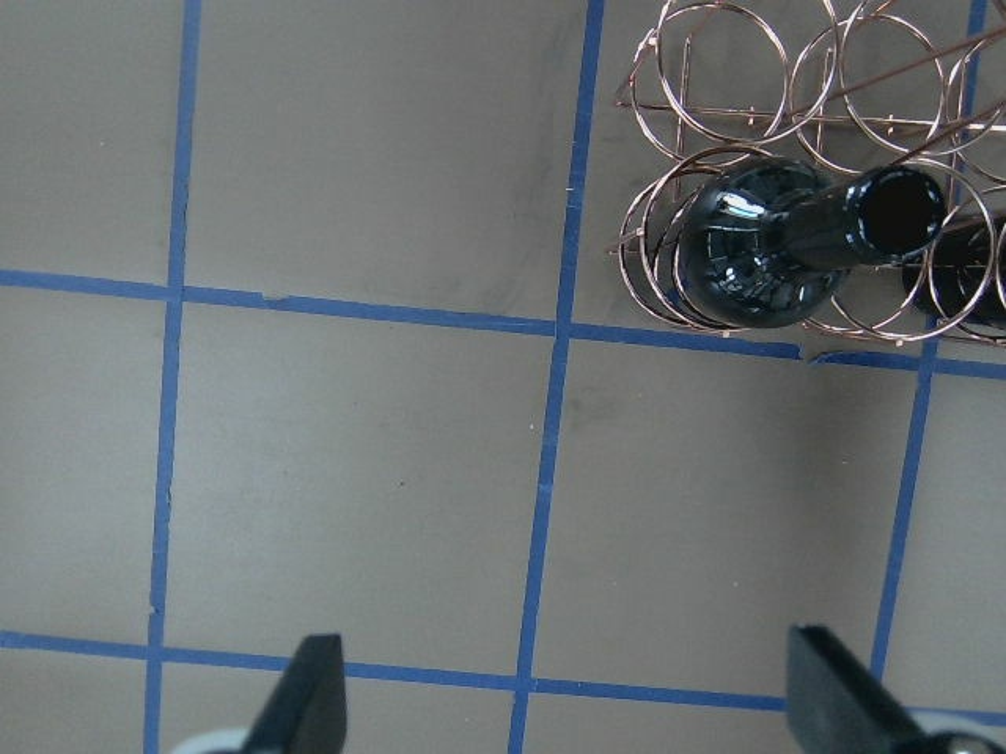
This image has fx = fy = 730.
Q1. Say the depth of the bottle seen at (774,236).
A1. 27.1 cm

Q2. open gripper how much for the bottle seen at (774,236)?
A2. 5.9 cm

